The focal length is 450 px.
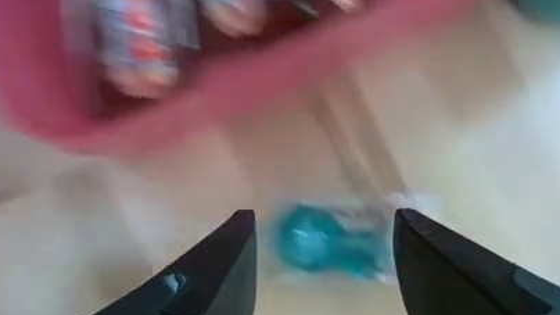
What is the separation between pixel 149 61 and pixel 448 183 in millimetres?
127

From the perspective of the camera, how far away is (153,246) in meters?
0.166

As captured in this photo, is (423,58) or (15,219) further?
(423,58)

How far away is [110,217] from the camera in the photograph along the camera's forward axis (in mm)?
166

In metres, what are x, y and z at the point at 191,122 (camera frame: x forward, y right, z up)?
(0.175, -0.034, 0.013)

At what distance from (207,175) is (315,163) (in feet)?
0.140

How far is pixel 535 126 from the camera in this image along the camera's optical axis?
197 millimetres

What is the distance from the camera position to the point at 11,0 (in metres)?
0.176

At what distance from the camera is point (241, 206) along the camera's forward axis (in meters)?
0.173

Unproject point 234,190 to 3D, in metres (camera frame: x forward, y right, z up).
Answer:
(0.174, -0.017, -0.013)

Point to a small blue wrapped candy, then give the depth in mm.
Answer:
(333,244), 167 mm

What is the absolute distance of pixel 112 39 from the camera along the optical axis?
5.84 inches

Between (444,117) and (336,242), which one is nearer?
(336,242)

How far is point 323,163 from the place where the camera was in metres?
0.181

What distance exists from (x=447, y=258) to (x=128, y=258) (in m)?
0.121

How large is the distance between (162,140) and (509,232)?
0.481 ft

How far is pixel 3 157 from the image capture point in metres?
0.165
